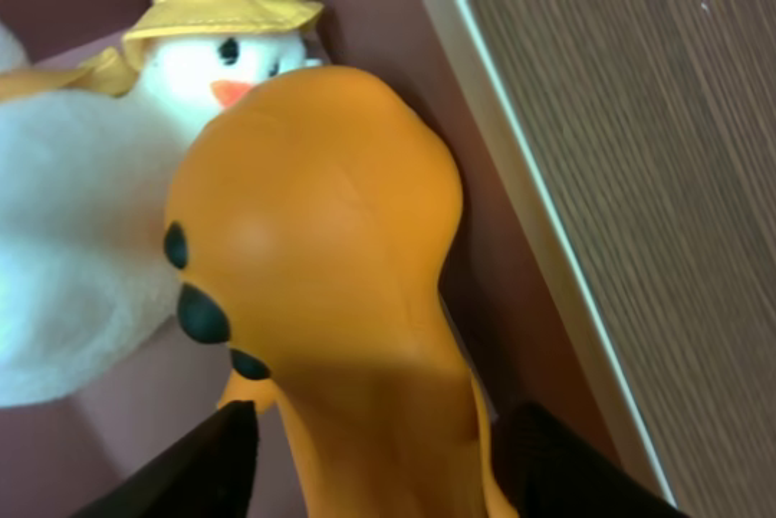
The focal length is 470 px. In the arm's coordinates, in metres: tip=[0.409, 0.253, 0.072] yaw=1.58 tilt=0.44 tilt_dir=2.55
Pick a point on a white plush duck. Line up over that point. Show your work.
White plush duck: pixel (49, 164)
Spot straight below the gripper: (371, 424)
Offset right in the picture ~ -0.063 m
Offset up in the picture ~ 0.053 m
Picture right, in the arm's axes = (cos(yaw), sin(yaw)) = (cos(1.58), sin(1.58)) = (-0.009, 1.000)
Picture up, in the arm's axes = (-sin(yaw), cos(yaw)) = (-1.000, -0.009)
Move = offset right * picture right + offset up * picture up = -0.063 * (-0.009, 1.000) + 0.053 * (-1.000, -0.009) = (-0.052, -0.063) m
Goal = tip + move = (0.409, 0.253) + (-0.052, -0.063) = (0.357, 0.190) m
Length of the move = sqrt((-0.052)**2 + (-0.063)**2) = 0.082 m
Lined up already (within 0.02 m)? 0.082 >= 0.02, so no
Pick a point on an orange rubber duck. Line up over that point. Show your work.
Orange rubber duck: pixel (313, 210)
Spot straight below the gripper: (371, 424)
Offset right in the picture ~ -0.012 m
Offset up in the picture ~ 0.044 m
Picture right, in the arm's axes = (cos(yaw), sin(yaw)) = (cos(1.58), sin(1.58)) = (-0.009, 1.000)
Picture up, in the arm's axes = (-sin(yaw), cos(yaw)) = (-1.000, -0.009)
Move = offset right * picture right + offset up * picture up = -0.012 * (-0.009, 1.000) + 0.044 * (-1.000, -0.009) = (-0.044, -0.012) m
Goal = tip + move = (0.409, 0.253) + (-0.044, -0.012) = (0.365, 0.241) m
Length of the move = sqrt((-0.044)**2 + (-0.012)**2) = 0.046 m
Lined up already (within 0.02 m)? 0.046 >= 0.02, so no
